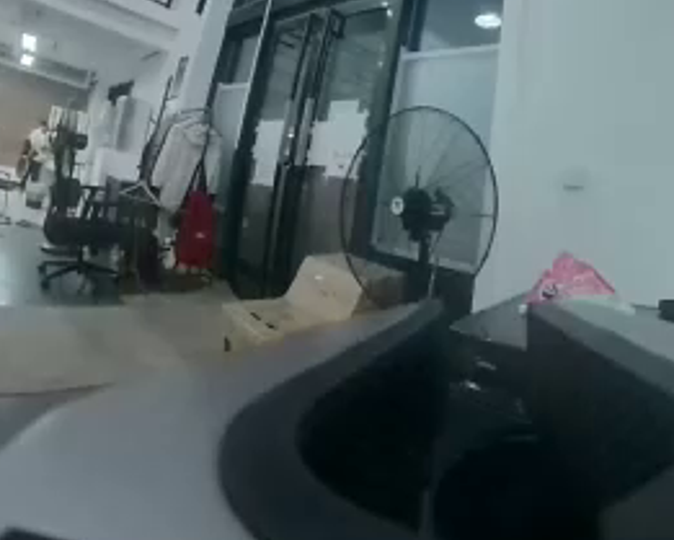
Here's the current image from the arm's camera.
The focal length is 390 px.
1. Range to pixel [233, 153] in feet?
12.4
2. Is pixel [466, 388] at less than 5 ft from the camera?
yes
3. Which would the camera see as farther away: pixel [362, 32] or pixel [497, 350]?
pixel [362, 32]
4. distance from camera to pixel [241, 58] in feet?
13.4
